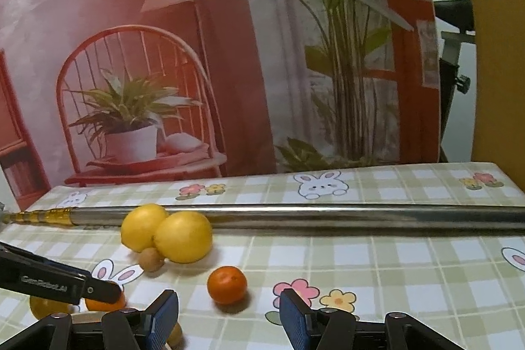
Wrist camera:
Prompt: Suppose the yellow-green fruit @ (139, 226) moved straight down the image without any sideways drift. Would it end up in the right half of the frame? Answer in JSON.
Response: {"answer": "no"}

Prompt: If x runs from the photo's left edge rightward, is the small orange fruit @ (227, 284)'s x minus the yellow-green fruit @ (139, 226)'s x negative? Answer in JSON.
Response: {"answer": "no"}

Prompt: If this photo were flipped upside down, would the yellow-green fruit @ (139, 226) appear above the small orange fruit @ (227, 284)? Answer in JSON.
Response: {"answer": "no"}

